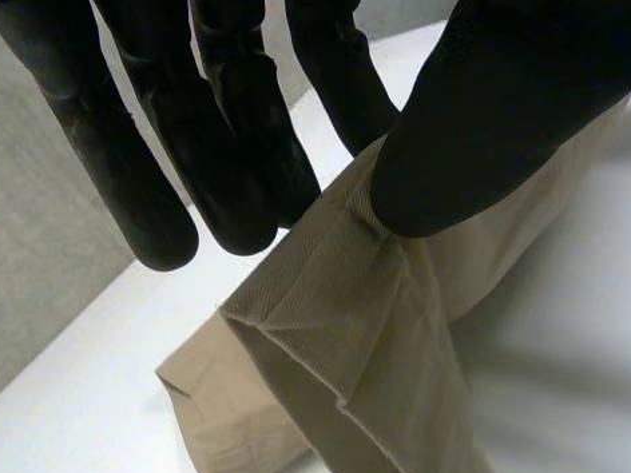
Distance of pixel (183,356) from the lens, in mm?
580 millimetres
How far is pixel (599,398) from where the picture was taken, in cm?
31.1 centimetres
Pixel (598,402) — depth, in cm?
30.9 centimetres
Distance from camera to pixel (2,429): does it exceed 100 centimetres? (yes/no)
no
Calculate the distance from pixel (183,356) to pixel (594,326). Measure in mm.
412 millimetres
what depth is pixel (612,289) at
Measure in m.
0.356 metres
